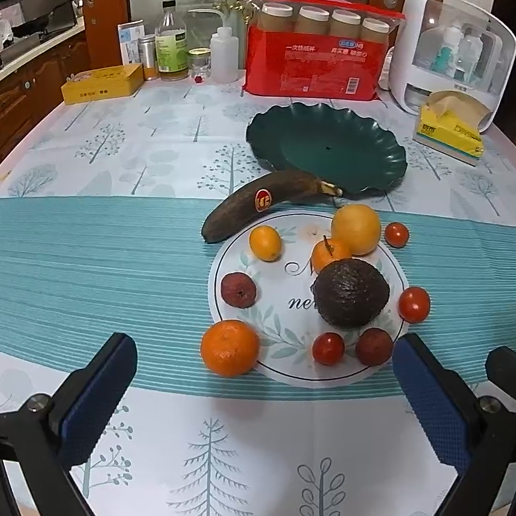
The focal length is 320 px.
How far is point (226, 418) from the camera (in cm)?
21.9
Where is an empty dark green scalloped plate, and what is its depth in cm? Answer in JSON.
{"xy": [327, 150], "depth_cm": 44.8}
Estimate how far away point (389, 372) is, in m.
0.248
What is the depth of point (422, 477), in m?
0.183
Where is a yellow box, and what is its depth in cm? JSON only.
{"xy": [102, 82], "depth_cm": 55.4}
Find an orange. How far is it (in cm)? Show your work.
Location: (230, 347)
Opposite edges: (200, 348), (260, 348)
Size in pixels = 260 - 200 = 60 px
True size ≈ 4.5 cm
Depth = focal length · true size / size in pixels = 320 · 4.5 / 60 = 24.0 cm
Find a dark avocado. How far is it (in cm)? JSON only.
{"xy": [350, 293], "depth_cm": 24.1}
